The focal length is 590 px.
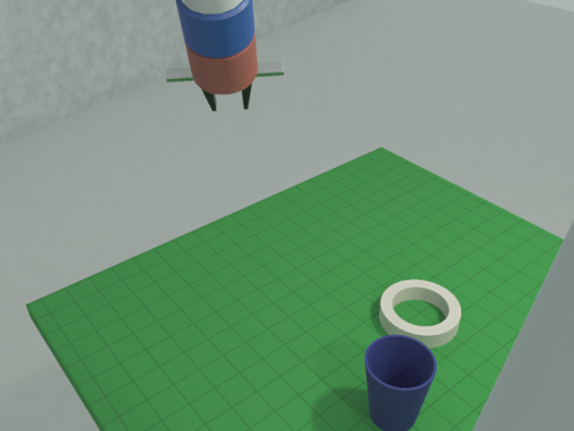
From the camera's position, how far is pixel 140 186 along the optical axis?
2.741m

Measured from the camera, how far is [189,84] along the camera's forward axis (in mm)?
3719

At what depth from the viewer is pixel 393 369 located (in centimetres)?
68.2

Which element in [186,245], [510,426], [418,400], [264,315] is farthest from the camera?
[186,245]

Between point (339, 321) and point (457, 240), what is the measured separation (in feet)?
0.889

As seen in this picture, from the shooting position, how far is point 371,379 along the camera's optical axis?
619 millimetres

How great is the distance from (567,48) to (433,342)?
4077mm

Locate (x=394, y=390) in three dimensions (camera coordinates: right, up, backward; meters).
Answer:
(0.110, -0.179, -0.602)

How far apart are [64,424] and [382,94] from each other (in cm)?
259.7

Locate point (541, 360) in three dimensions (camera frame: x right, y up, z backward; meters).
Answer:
(0.084, -0.048, -0.193)

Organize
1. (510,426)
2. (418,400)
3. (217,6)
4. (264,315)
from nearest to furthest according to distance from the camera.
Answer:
(510,426) → (217,6) → (418,400) → (264,315)

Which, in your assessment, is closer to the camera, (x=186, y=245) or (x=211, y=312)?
(x=211, y=312)

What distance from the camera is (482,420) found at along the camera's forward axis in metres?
0.244

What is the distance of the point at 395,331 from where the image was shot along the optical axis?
0.768 metres

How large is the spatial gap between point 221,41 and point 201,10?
0.034 m

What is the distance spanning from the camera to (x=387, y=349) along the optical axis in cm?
66.7

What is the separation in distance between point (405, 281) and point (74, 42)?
9.611 ft

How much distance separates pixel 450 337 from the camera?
768mm

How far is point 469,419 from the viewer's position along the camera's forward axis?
674 millimetres

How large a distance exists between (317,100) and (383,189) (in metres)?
2.514

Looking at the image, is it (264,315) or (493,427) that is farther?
(264,315)

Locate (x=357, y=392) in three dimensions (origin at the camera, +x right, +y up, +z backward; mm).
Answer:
(85, -214, -707)

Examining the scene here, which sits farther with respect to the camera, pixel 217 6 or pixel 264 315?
pixel 264 315
